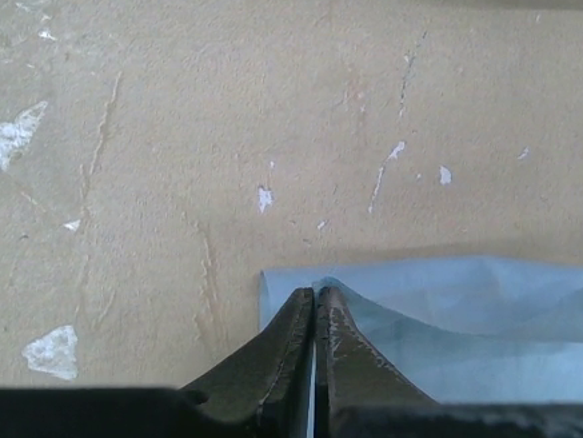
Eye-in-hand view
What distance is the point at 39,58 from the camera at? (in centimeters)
18.0 cm
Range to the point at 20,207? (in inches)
7.0 in
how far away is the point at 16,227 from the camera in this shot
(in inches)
7.0 in
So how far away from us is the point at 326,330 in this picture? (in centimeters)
10.7 cm
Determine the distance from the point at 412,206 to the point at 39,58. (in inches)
5.5 in
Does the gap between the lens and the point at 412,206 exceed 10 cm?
Yes
